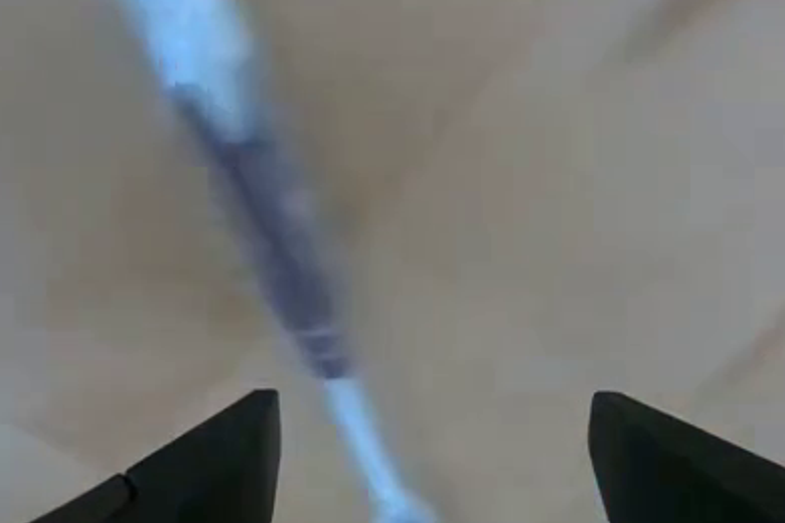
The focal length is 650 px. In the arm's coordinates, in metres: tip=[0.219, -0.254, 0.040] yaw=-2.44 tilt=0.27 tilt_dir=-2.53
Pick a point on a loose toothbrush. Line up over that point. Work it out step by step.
Loose toothbrush: at (288, 286)
Where the gripper would land: (368, 329)
Offset right in the image ≈ -0.017 m
Offset up in the image ≈ 0.011 m
Image right, in the arm's axes = (cos(yaw), sin(yaw)) = (cos(-2.44), sin(-2.44)) = (-0.764, -0.645)
Image up, in the arm's axes = (-sin(yaw), cos(yaw)) = (0.645, -0.764)
Move = offset right · image right + offset up · image up = -0.017 · (-0.764, -0.645) + 0.011 · (0.645, -0.764) = (0.020, 0.003) m
New position = tip + move = (0.219, -0.254) + (0.020, 0.003) = (0.239, -0.251) m
Length of the move = √(0.020² + 0.003²) = 0.02022 m
Lined up before moving (within 0.02 m)? 0.02022 ≥ 0.02, so no
